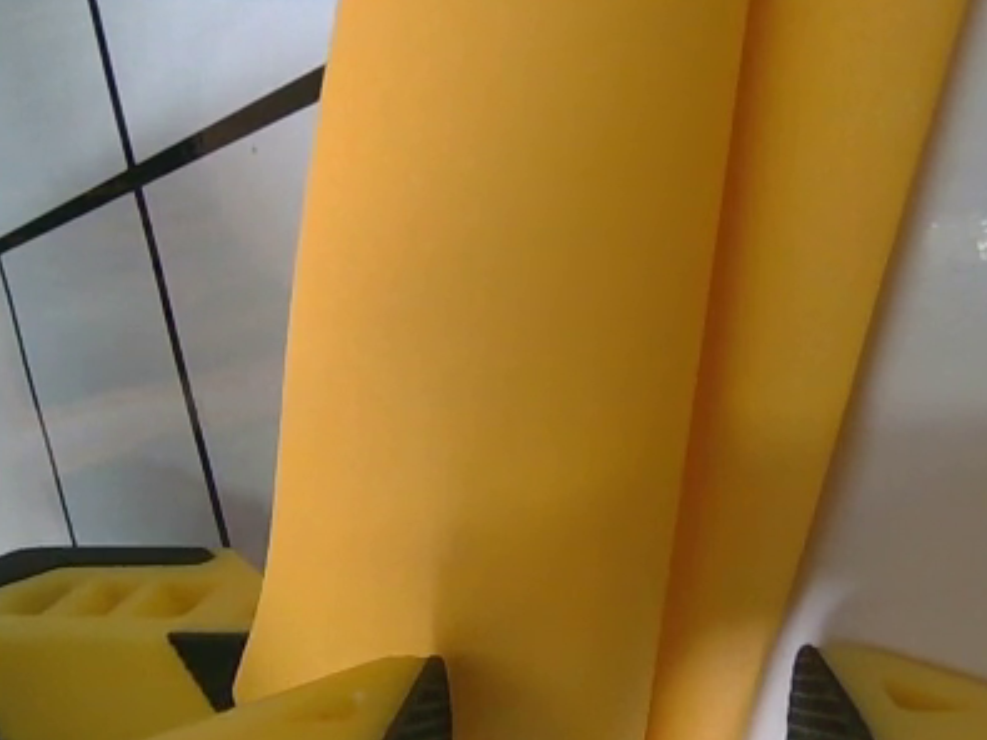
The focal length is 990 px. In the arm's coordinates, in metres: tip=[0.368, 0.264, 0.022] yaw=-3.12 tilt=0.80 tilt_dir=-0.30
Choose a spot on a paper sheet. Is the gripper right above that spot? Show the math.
Paper sheet: at (543, 28)
Spot straight below the gripper: (623, 702)
Offset right in the image ≈ 0.001 m
Offset up in the image ≈ 0.061 m
Image right, in the arm's axes = (cos(yaw), sin(yaw)) = (cos(-3.12), sin(-3.12)) = (-1.000, -0.022)
Image up, in the arm's axes = (-sin(yaw), cos(yaw)) = (0.022, -1.000)
Move = offset right · image right + offset up · image up = 0.001 · (-1.000, -0.022) + 0.061 · (0.022, -1.000) = (0.000, -0.061) m
New position = tip + move = (0.368, 0.264) + (0.000, -0.061) = (0.368, 0.203) m
Distance to move = √(0.000² + (-0.061)²) = 0.061 m
Lined up (within 0.02 m)? 0.061 ≥ 0.02, so no
